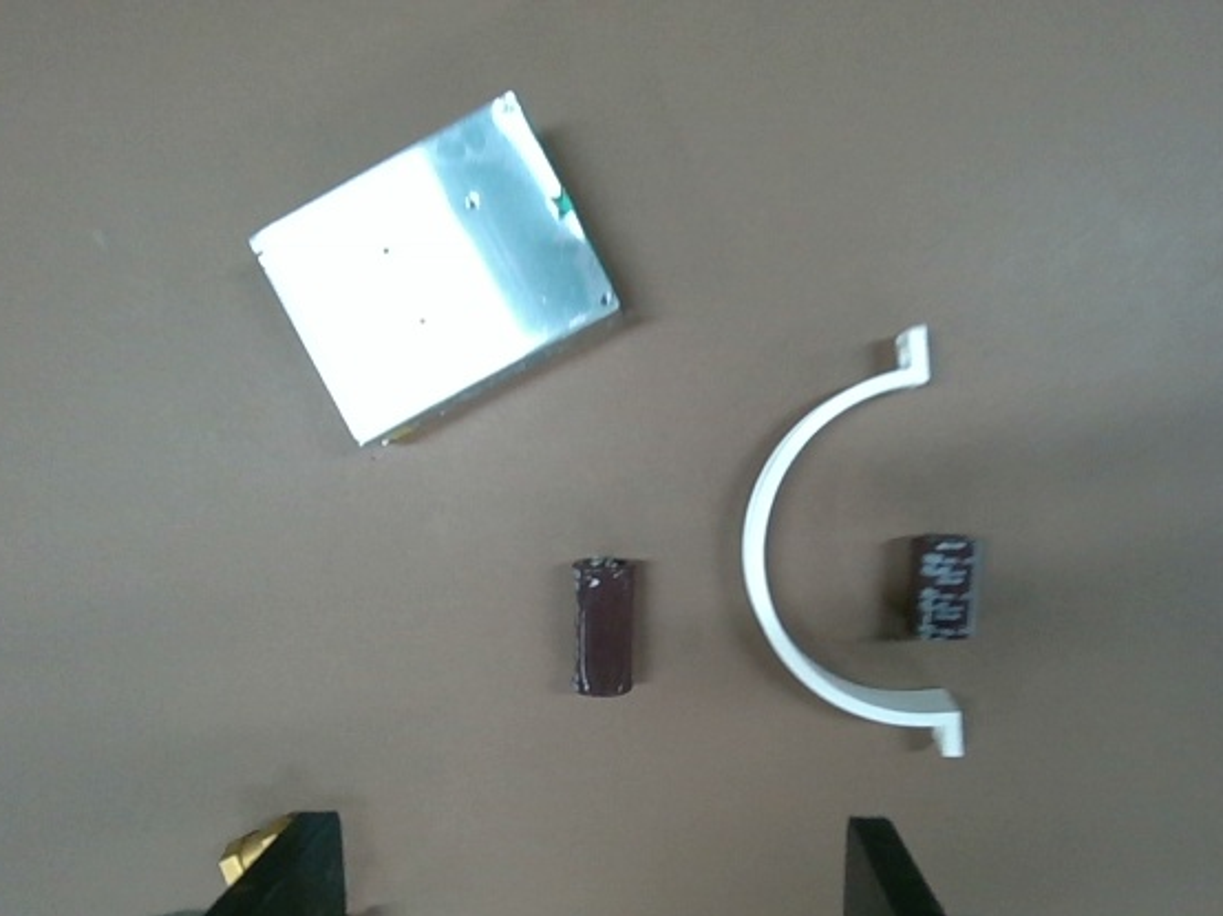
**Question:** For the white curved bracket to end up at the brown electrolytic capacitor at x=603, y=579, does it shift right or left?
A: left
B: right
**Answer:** A: left

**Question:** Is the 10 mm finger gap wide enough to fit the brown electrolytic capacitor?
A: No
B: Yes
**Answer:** A: No

